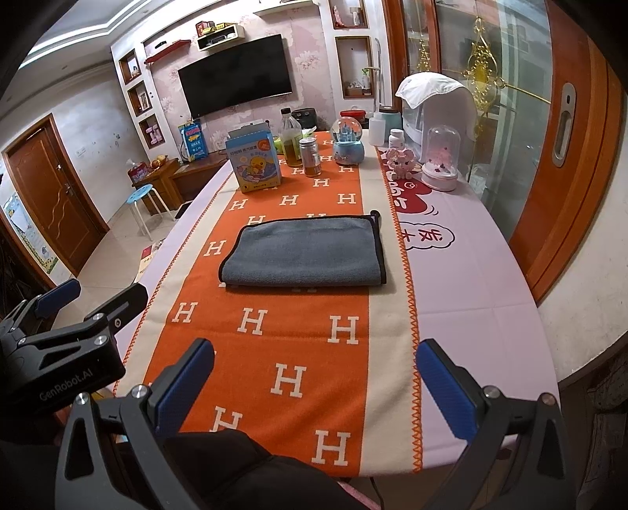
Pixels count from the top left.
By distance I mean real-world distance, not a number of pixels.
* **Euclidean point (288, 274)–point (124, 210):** 12.3 ft
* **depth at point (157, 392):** 0.2 ft
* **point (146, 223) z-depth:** 7.4 ft
